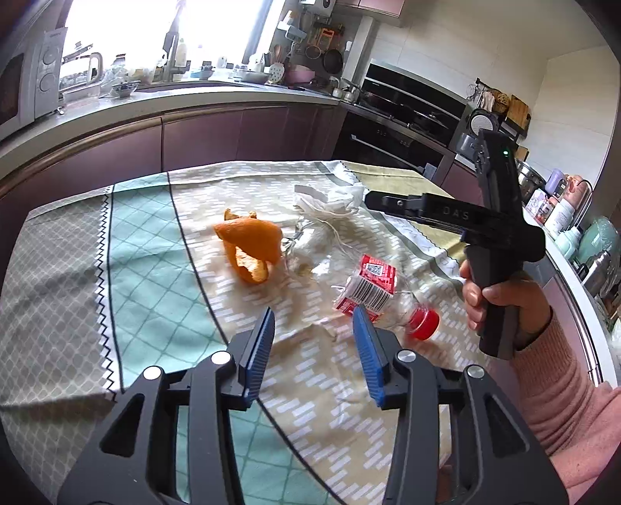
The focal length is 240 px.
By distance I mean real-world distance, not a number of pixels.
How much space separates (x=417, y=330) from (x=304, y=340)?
101 mm

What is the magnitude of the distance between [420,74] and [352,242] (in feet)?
7.161

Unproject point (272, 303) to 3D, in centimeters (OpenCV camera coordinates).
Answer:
(-3.4, 4.3, 19.3)

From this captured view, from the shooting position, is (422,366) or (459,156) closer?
(422,366)

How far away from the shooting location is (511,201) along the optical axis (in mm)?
141

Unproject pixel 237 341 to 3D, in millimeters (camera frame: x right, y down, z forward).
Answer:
(-31, 37, 91)

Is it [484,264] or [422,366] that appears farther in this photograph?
[484,264]

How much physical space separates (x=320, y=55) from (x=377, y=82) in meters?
0.568

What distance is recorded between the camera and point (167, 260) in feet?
0.624

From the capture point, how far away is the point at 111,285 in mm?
149

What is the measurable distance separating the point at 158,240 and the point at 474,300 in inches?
11.86

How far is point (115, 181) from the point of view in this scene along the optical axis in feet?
1.336

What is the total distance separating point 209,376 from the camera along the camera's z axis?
0.067 meters

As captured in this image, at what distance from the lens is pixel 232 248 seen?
0.657 feet

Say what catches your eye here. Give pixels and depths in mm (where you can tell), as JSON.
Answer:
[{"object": "orange peel", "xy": [252, 249], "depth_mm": 186}, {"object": "crumpled white tissue", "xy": [330, 200], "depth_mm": 290}, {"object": "clear plastic bottle", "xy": [373, 288]}, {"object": "oven", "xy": [408, 117], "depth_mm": 1497}, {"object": "cloth-covered table", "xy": [148, 249], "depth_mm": 190}]

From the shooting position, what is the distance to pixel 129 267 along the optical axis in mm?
169

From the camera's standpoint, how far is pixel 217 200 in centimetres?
28.1

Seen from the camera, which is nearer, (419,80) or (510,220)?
(510,220)
